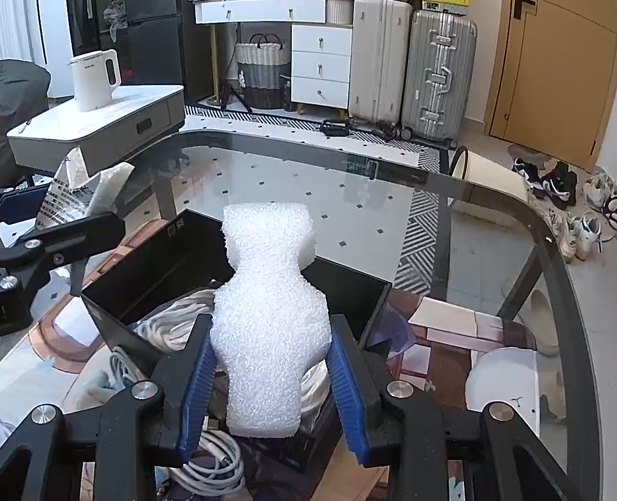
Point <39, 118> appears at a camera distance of 104.0 centimetres.
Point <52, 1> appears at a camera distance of 178.8 centimetres.
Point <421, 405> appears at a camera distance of 7.3 centimetres.
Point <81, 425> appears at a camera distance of 6.0 centimetres.
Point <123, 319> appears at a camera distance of 23.7 centimetres.
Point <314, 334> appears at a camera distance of 11.0 centimetres.
